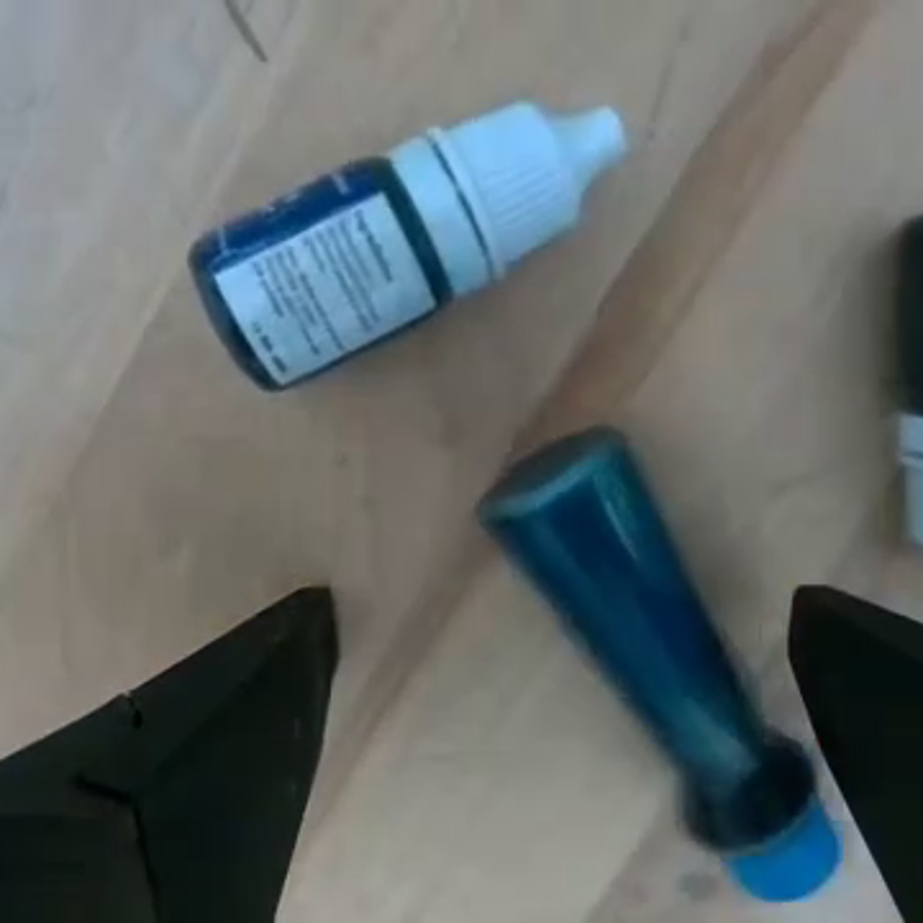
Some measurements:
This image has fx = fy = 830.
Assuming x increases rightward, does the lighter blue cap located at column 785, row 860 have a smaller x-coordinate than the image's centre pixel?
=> No.
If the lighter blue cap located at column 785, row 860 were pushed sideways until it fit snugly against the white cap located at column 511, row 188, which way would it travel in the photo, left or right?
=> Left.
